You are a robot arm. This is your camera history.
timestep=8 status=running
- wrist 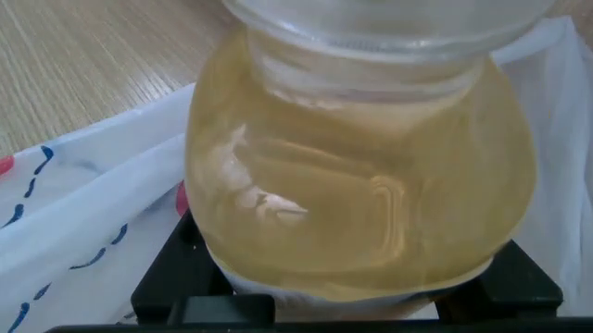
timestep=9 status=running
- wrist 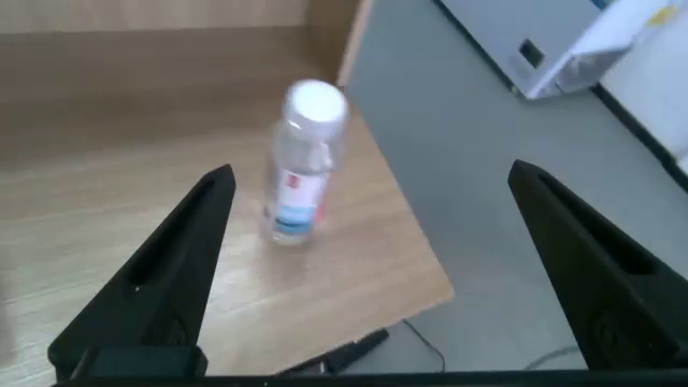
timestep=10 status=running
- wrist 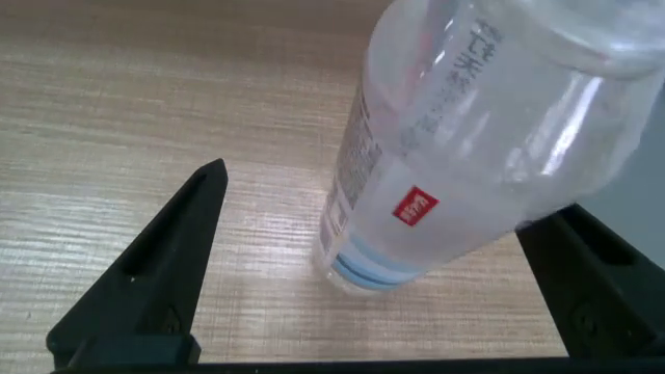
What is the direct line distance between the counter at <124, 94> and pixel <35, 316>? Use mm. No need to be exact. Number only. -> 148
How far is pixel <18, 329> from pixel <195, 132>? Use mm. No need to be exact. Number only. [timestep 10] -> 145
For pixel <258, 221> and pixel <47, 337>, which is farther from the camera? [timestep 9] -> pixel <258, 221>
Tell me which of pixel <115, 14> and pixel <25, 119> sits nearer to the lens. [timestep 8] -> pixel <25, 119>
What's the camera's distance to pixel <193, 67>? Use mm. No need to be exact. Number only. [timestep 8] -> 265
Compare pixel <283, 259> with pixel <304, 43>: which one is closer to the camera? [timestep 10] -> pixel <283, 259>
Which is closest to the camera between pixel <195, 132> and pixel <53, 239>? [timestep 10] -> pixel <53, 239>
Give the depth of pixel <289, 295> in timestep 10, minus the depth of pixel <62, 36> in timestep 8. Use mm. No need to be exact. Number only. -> -63
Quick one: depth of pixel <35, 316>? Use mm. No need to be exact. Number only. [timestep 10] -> 174
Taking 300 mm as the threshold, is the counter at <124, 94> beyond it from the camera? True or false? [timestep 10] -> False
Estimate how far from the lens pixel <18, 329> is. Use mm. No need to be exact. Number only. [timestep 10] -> 171
